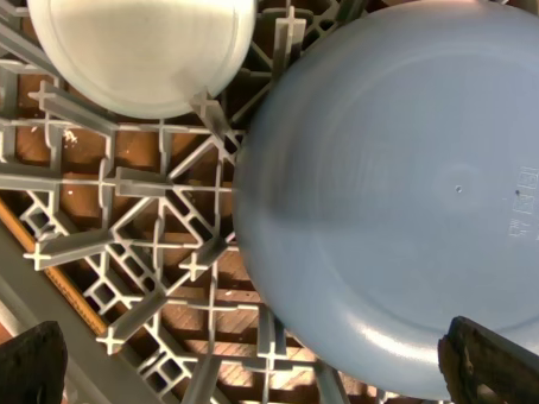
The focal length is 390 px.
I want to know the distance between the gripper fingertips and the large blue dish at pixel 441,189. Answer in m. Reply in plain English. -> Straight-line range from the fingertips to the large blue dish at pixel 441,189: 0.109 meters.
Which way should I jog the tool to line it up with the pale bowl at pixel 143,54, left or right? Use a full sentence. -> From the hand's current position, the pale bowl at pixel 143,54 is to the left.
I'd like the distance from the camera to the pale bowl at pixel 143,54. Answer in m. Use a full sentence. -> Measured from the camera, the pale bowl at pixel 143,54 is 0.176 meters away.
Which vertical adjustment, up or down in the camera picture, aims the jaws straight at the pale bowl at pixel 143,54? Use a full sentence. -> In the camera picture, the jaws need to travel toward the pale bowl at pixel 143,54 by going up.
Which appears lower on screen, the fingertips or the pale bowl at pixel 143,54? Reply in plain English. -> In the picture, the fingertips appear lower than the pale bowl at pixel 143,54.
